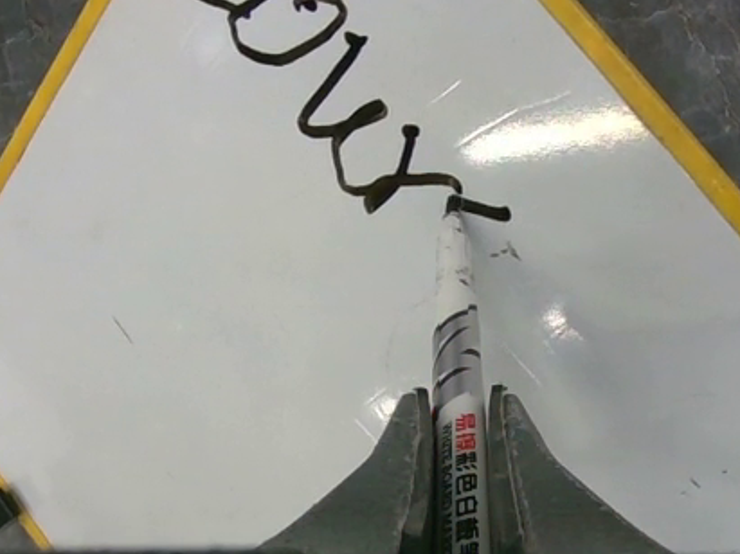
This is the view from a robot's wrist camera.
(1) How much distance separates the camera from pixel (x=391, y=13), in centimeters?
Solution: The depth is 18.6 cm.
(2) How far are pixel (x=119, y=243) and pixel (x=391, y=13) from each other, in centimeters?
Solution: Looks like 11.8 cm.
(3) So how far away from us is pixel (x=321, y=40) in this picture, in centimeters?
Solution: I'd say 19.8 cm.
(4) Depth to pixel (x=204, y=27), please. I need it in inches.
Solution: It's about 8.5 in away.
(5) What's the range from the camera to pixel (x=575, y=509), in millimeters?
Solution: Approximately 85 mm.
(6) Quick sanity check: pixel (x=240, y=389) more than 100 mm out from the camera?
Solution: Yes.
